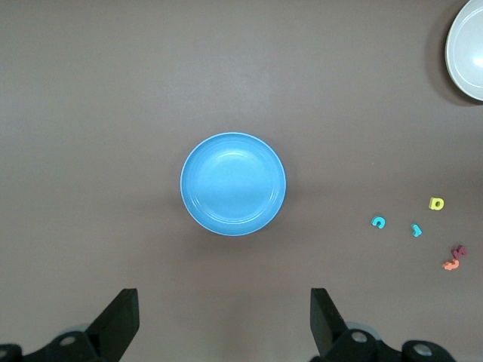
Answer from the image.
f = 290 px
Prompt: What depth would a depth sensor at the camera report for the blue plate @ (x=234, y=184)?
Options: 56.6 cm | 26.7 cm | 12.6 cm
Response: 56.6 cm

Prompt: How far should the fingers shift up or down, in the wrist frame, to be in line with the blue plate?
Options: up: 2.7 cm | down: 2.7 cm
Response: up: 2.7 cm

